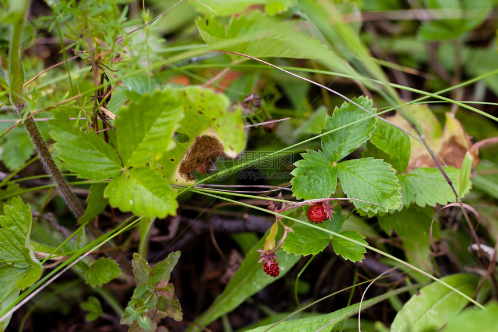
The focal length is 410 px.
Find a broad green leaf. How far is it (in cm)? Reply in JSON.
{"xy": [327, 317], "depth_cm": 21.4}
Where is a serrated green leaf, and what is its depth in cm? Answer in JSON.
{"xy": [253, 36], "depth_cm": 21.5}
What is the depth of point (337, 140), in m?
0.22
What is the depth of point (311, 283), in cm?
29.7
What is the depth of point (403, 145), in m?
0.23
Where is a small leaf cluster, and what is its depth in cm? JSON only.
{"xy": [152, 293], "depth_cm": 20.4}
